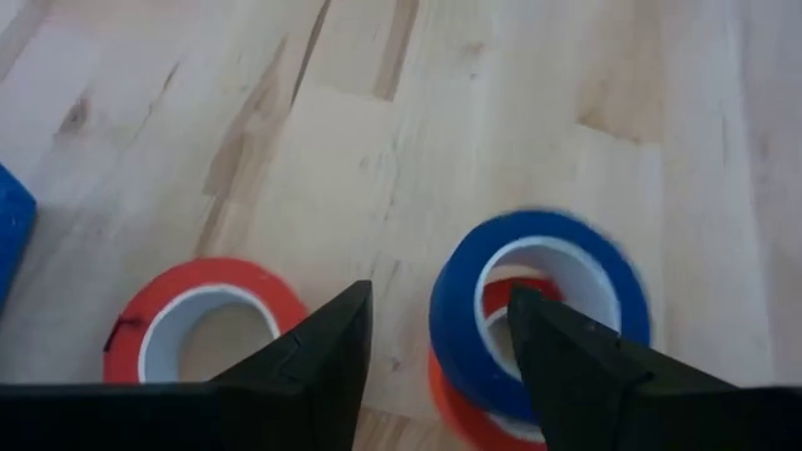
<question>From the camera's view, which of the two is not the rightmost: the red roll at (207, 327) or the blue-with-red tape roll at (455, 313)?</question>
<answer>the red roll</answer>
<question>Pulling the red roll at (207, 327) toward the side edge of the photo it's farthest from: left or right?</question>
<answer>right</answer>
